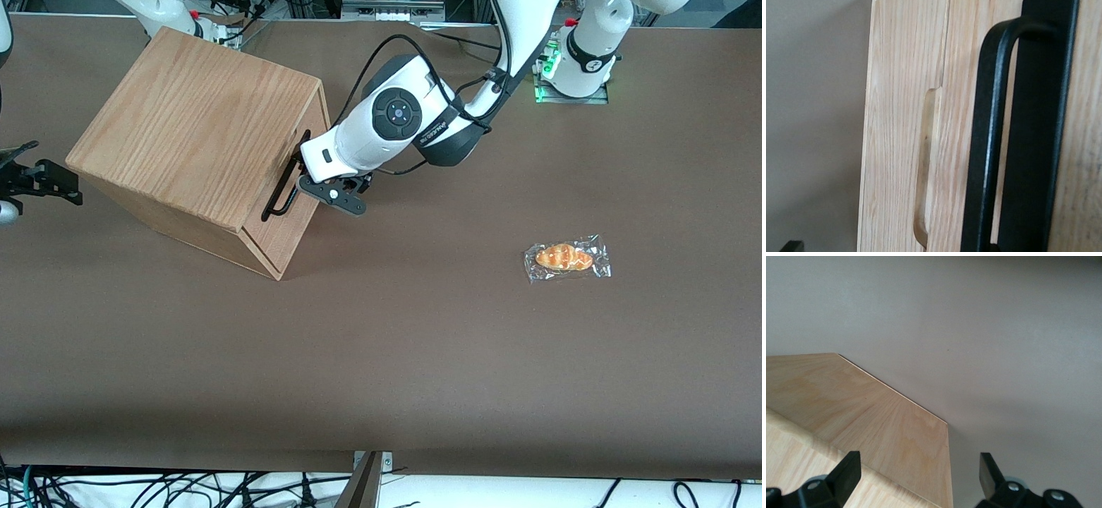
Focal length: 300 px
what depth is the cut-out grip @ column 925, row 170 at 9.0 inches or so.
The spot at pixel column 875, row 72 is how far from the camera? That's 12.5 inches.
Please compare the spot at pixel column 1076, row 31 and the spot at pixel column 926, row 13 and say which is nearer to the camera. The spot at pixel column 1076, row 31, by the look of it.
